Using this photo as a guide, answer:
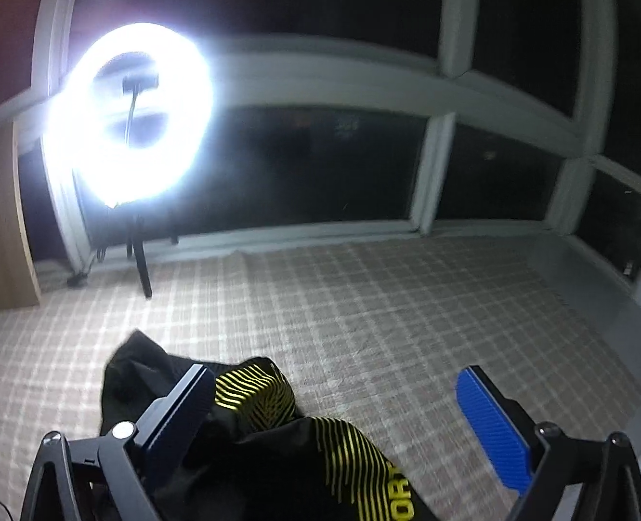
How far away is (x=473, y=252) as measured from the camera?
73.6 cm

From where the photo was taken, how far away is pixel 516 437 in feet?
0.19

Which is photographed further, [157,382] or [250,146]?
[250,146]

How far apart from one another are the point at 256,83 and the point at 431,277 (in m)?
0.52

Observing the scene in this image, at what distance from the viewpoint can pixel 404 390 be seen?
0.38 m

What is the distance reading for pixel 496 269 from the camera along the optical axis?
26.56 inches

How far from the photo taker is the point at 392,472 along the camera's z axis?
26.6cm

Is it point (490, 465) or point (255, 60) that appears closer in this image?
point (490, 465)

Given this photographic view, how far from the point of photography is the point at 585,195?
0.75m

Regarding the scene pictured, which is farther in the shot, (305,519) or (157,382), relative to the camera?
(157,382)

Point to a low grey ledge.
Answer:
[623,298]

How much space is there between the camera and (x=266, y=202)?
2.121ft

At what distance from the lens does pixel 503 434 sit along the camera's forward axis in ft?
0.22

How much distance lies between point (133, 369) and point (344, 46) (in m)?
0.64

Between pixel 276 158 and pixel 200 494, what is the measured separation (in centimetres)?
58.9

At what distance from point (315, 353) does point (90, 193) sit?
1.953 feet

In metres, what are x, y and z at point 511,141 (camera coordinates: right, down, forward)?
(0.534, -0.349, 0.673)

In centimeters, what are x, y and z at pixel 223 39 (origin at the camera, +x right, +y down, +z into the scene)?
(-17.9, -40.2, 41.0)
